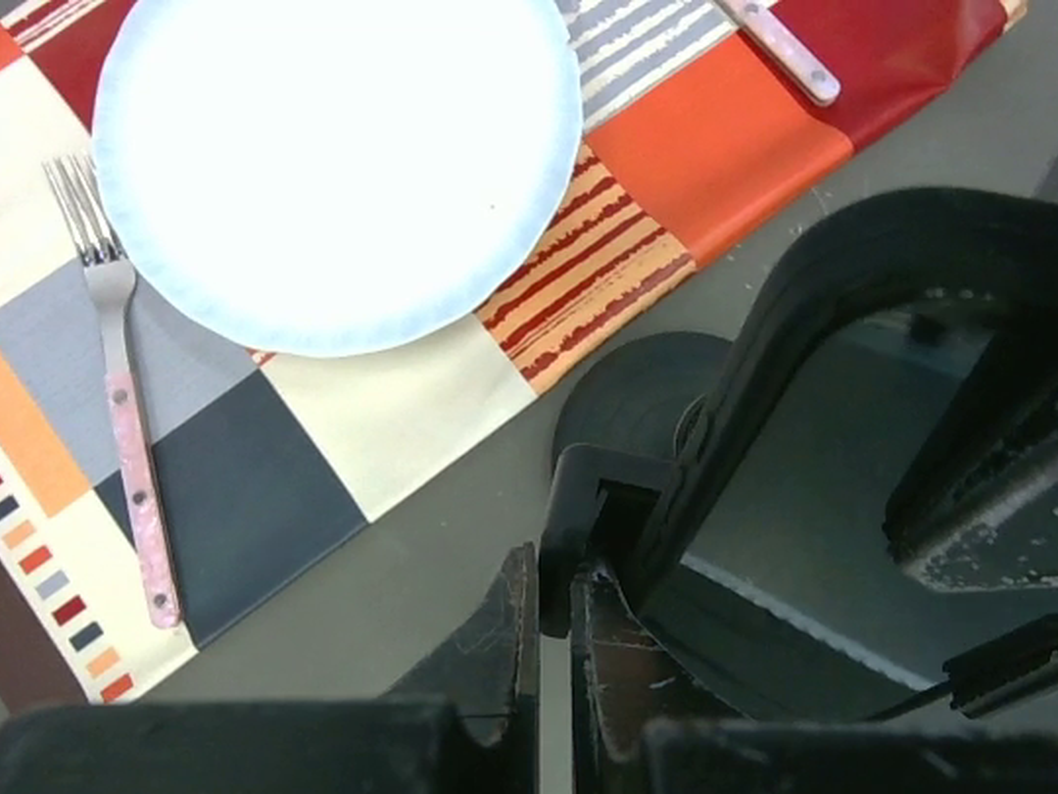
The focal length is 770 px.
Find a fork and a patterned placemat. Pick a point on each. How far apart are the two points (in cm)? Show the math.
Fork: pixel (69, 175), depth: about 35.8 cm
Patterned placemat: pixel (283, 451), depth: about 34.2 cm
Offset in the image plane: about 17.0 cm
Depth offset = 35.8 - 34.2 = 1.6 cm
Straight-line distance = sqrt(offset in the image plane^2 + depth offset^2) = sqrt(17.0^2 + 1.6^2) = 17.1 cm
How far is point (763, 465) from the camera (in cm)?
10.0
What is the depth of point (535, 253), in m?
0.351
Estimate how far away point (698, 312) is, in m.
0.349
